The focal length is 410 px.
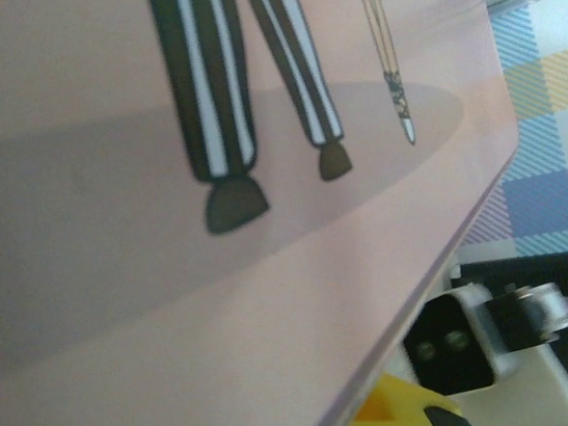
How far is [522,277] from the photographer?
0.443m

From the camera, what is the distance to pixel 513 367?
0.175 m

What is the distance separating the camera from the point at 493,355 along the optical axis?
0.566 feet

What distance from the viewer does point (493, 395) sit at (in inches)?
7.16

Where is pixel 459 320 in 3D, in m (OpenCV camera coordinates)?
(0.079, 0.048, 0.182)

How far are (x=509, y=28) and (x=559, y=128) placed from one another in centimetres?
18.1

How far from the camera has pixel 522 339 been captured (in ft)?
0.569

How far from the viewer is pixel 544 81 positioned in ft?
2.021

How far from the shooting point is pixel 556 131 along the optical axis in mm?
606

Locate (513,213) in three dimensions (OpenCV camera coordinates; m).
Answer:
(0.357, 0.001, 0.631)

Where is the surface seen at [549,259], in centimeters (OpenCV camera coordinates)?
(28.6, 5.0, 43.6)

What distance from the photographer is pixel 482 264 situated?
47.1cm

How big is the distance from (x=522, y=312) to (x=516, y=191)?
52.7cm

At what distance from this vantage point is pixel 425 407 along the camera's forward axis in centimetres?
6.2

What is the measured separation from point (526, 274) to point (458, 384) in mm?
320

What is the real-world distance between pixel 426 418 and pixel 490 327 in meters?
0.139
